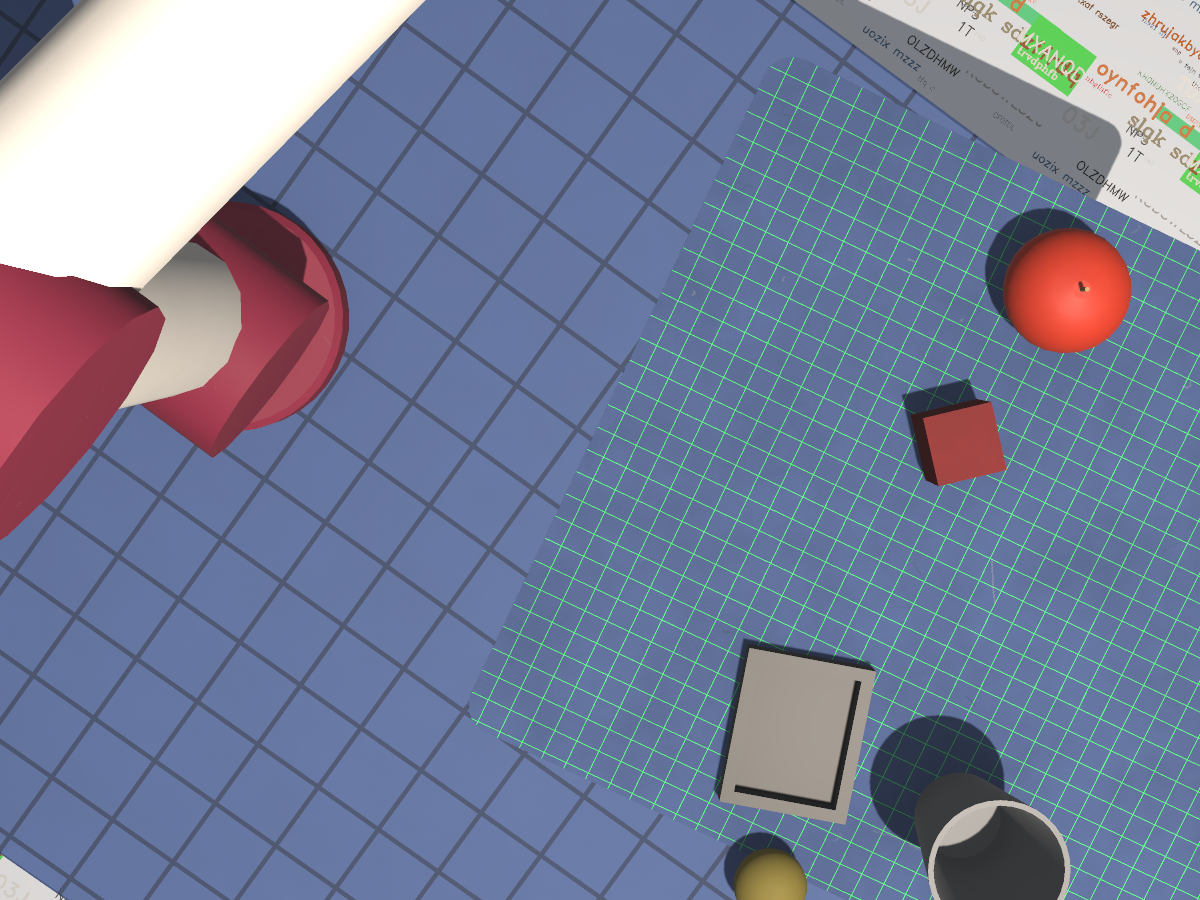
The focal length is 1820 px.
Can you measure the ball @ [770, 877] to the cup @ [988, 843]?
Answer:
Roughly 5.4 inches
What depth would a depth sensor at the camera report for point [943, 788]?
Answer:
Roughly 41.2 inches
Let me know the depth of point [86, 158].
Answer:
Roughly 21.5 inches
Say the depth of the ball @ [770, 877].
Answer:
Roughly 41.0 inches
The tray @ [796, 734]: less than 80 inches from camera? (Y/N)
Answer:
Y
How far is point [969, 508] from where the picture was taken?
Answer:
Roughly 42.1 inches
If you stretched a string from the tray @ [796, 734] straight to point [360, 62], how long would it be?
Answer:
Roughly 23.6 inches
